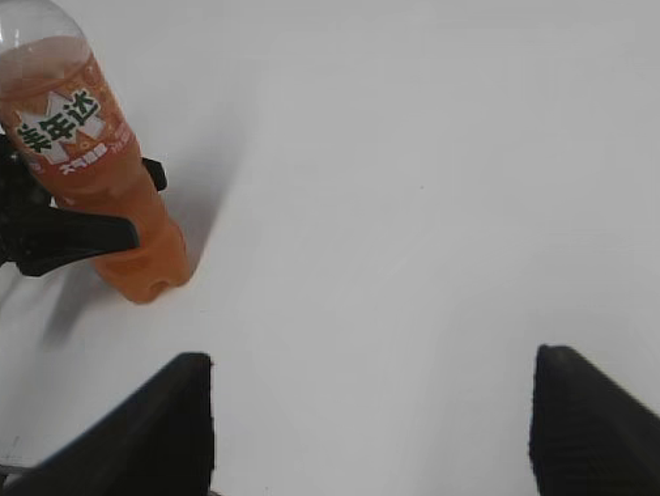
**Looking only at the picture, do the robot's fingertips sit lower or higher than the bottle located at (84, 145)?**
The robot's fingertips are lower in the picture.

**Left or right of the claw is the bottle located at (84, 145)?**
Left for the bottle located at (84, 145).

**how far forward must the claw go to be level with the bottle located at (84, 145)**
Still 24.5 centimeters.

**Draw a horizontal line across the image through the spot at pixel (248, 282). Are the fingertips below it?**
Yes.

